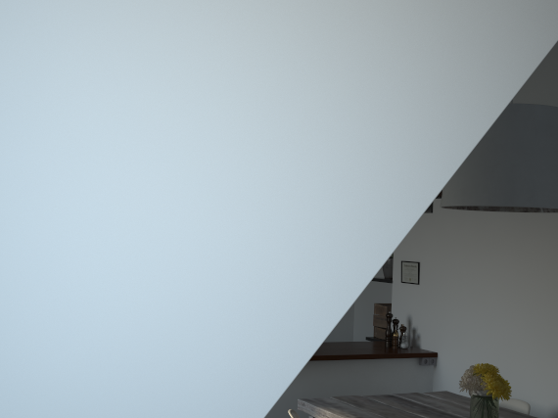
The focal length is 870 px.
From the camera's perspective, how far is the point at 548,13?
144 cm

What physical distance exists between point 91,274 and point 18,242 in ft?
0.33

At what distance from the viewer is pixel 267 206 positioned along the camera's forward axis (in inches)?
47.6

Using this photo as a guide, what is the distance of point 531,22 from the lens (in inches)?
56.0

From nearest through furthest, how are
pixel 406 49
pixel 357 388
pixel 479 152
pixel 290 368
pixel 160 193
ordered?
pixel 160 193 → pixel 290 368 → pixel 406 49 → pixel 479 152 → pixel 357 388

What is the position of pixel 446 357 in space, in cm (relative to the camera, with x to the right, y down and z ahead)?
(128, 113, 663)

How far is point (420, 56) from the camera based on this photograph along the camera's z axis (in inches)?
52.2

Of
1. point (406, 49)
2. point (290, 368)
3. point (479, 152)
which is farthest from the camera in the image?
point (479, 152)

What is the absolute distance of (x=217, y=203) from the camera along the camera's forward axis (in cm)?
118

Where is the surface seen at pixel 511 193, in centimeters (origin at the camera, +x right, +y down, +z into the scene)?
(111, -7, 417)

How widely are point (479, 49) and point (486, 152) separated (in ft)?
9.76

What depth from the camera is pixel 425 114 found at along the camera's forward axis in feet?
4.36

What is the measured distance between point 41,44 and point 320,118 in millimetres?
401

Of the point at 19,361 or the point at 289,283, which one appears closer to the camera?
the point at 19,361

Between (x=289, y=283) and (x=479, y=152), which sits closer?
(x=289, y=283)

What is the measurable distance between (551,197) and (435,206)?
2674mm

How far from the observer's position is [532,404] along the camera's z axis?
5.78 m

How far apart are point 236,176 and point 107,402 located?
344mm

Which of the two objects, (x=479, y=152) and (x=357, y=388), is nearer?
(x=479, y=152)

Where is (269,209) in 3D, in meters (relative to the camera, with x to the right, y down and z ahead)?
(-0.01, 0.00, 1.21)

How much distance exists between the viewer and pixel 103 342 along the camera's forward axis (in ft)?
3.63

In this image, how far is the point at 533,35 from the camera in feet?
4.67

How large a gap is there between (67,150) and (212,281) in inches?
10.3
